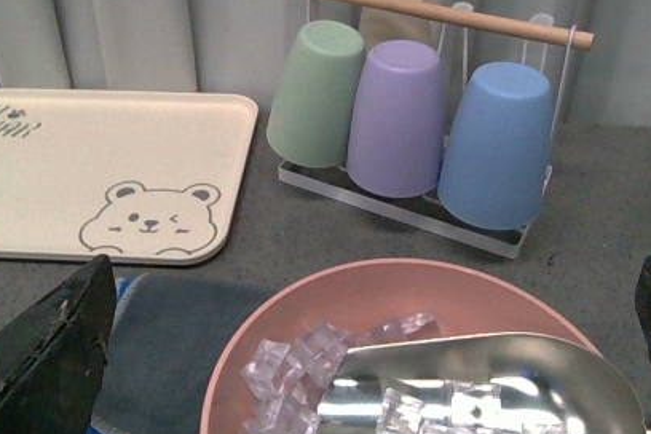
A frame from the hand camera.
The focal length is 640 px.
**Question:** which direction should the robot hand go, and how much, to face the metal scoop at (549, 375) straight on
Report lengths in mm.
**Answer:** 105 right, 181 down

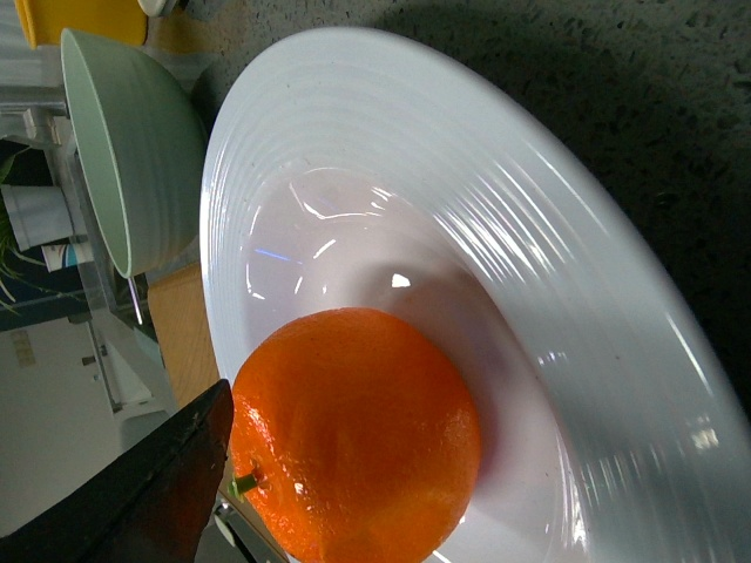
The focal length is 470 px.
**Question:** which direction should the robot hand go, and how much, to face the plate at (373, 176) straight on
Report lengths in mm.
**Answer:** 8 left, 39 up

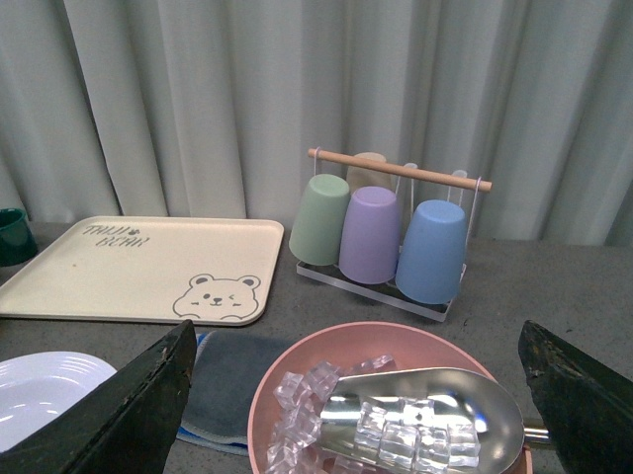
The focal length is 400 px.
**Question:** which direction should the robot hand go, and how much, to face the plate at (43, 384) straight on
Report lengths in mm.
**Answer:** 294 left, 263 down

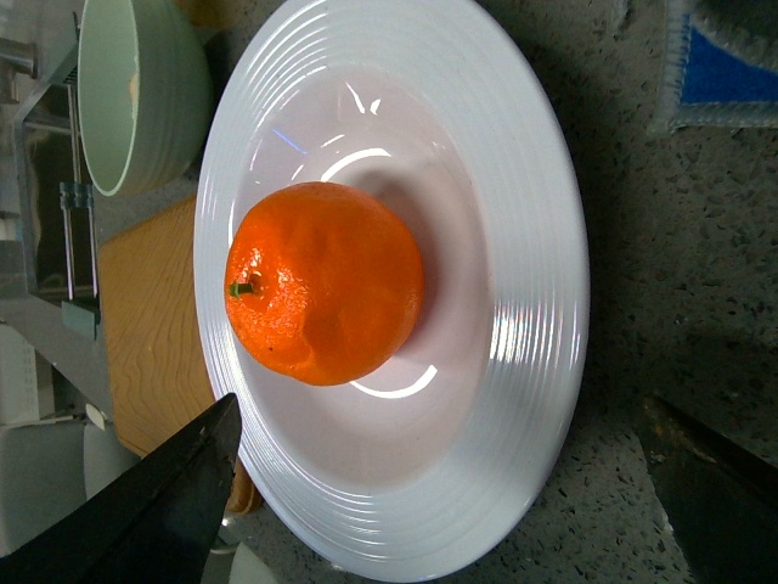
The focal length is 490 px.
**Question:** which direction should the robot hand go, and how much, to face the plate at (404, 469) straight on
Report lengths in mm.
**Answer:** 3 left, 70 down

